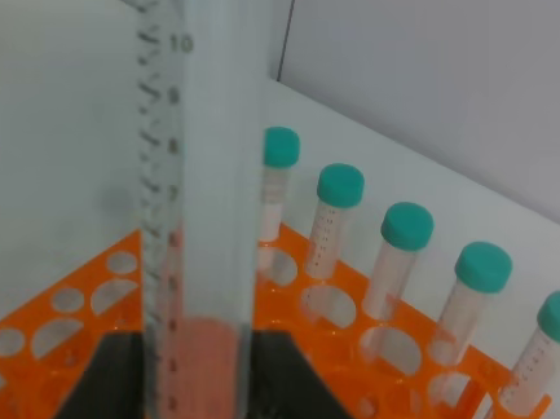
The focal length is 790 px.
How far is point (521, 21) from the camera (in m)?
0.485
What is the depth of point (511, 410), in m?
0.353
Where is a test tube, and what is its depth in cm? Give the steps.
Position in the image: (484, 265)
Edges: (437, 360), (494, 245)
Apparent size = sqrt((494 - 437)^2 + (360 - 245)^2) = 128 px
Physical size ≈ 6.1 cm
Depth = focal length * physical size / apparent size = 790 * 6.1 / 128 = 37.6 cm
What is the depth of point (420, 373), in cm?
37.4
